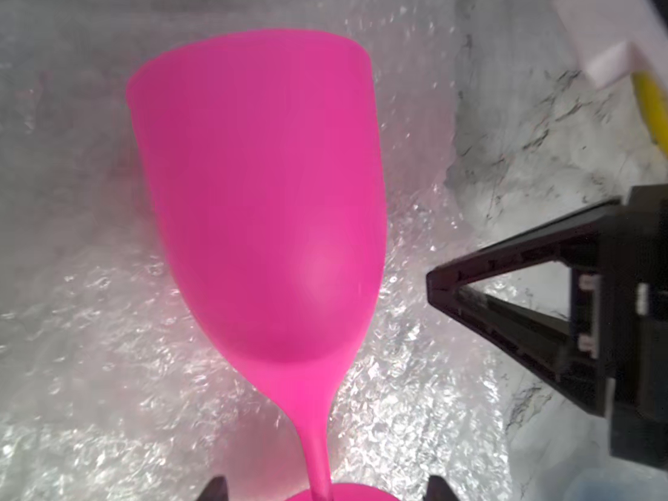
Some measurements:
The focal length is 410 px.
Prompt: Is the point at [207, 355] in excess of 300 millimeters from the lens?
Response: No.

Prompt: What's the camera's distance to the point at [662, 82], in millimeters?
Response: 112 millimeters.

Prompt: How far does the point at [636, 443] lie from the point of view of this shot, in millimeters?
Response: 113 millimeters.

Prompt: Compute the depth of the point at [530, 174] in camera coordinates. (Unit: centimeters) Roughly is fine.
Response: 28 centimeters.

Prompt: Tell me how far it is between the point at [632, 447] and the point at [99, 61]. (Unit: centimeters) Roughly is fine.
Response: 22 centimeters.

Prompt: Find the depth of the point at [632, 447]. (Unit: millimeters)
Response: 113 millimeters.

